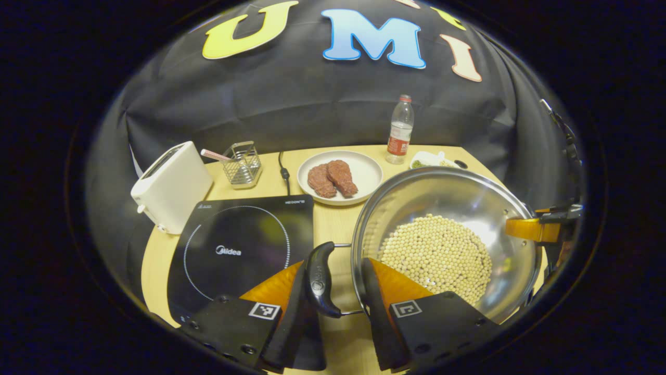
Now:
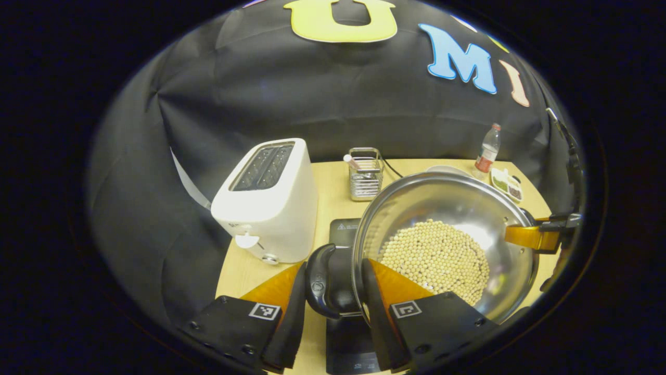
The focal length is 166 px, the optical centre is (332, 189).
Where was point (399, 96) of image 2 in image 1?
[287, 88]
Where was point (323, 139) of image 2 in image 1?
[225, 139]
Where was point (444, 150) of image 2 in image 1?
[353, 137]
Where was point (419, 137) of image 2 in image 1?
[317, 126]
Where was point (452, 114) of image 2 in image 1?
[357, 96]
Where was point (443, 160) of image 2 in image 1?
[352, 147]
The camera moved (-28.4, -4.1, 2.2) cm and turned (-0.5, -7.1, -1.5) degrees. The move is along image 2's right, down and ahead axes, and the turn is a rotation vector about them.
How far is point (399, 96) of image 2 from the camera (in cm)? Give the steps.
Match in image 1: (287, 88)
Lens distortion: too large to triangulate
Depth by eye ≈ 40.4 cm
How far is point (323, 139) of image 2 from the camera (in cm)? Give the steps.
Match in image 1: (225, 139)
Lens distortion: too large to triangulate
Depth by eye ≈ 51.3 cm
